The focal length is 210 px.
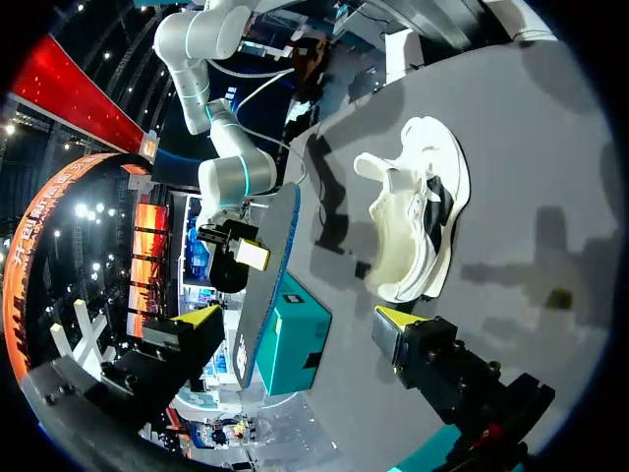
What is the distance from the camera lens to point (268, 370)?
59.3cm

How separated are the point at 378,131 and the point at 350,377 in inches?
23.14

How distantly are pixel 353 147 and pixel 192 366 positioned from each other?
57.0 cm

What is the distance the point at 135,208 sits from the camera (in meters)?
4.600

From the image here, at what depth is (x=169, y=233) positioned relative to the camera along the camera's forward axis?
5.094m

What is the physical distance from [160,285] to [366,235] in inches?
259.54

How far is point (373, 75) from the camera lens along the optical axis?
5.241ft

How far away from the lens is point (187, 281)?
5281 millimetres

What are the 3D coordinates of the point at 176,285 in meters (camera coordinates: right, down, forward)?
(-3.935, 1.506, 5.222)

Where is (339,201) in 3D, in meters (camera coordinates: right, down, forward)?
(0.086, -0.093, 0.556)

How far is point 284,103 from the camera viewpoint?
2499 mm

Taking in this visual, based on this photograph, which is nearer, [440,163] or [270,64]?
[440,163]

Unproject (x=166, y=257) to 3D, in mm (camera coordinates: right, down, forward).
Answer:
(-4144, 639, 5083)

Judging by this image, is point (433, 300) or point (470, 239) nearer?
point (470, 239)

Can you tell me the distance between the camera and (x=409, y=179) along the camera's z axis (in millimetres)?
216

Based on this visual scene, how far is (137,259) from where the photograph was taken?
15.160ft

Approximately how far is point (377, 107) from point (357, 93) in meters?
1.902

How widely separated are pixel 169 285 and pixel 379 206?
21.727ft

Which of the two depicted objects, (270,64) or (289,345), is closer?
(289,345)

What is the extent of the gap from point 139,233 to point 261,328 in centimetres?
666.0

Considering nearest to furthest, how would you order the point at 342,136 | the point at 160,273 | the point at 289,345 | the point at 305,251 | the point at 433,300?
the point at 433,300
the point at 289,345
the point at 342,136
the point at 305,251
the point at 160,273

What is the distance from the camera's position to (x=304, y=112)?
121.91 inches

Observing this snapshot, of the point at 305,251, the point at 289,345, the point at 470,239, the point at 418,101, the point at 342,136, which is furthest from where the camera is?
the point at 305,251
